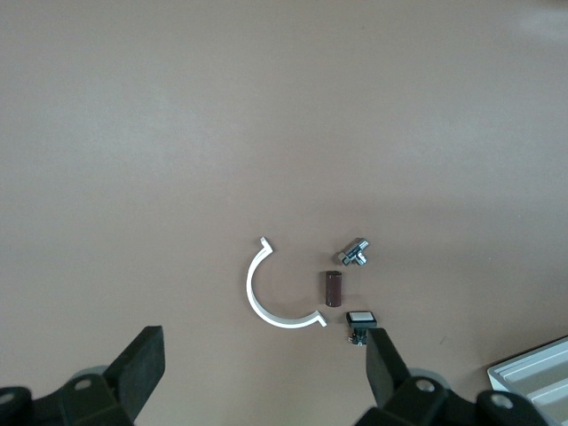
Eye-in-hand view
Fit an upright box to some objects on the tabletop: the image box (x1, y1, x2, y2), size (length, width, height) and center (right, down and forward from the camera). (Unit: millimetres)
1. white curved plastic part: [247, 237, 327, 328]; [195, 94, 20]; [-15, 148, 628] mm
2. dark brown cylinder: [326, 271, 342, 307]; [60, 24, 24]; [90, 137, 631] mm

